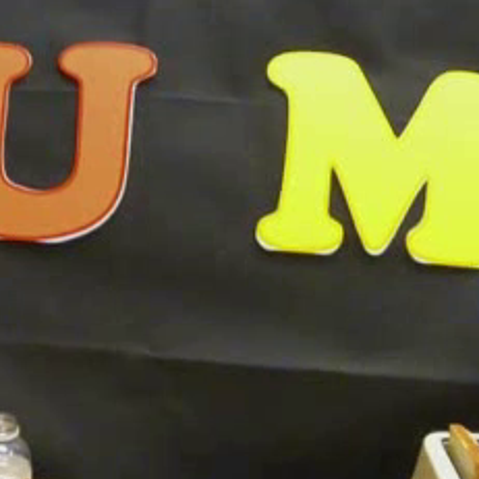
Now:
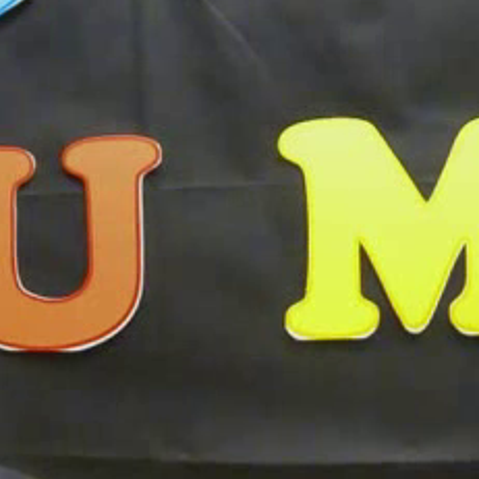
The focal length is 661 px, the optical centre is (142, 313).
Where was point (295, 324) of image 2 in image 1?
[265, 235]
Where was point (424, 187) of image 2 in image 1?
[396, 125]
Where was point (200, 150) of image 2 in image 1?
[193, 65]
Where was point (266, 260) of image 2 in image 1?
[244, 173]
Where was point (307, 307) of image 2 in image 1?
[278, 221]
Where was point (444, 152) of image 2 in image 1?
[418, 96]
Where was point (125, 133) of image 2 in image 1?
[124, 42]
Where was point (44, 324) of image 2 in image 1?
[24, 214]
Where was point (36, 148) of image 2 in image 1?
[34, 47]
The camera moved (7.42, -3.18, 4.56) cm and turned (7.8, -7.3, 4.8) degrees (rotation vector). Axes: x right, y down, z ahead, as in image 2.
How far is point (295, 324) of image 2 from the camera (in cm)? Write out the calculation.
In image 1: (265, 235)
Lens distortion: too large to triangulate
Depth ≈ 76.8 cm
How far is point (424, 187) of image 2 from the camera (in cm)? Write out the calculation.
In image 1: (396, 125)
Lens distortion: too large to triangulate
Depth ≈ 71.9 cm
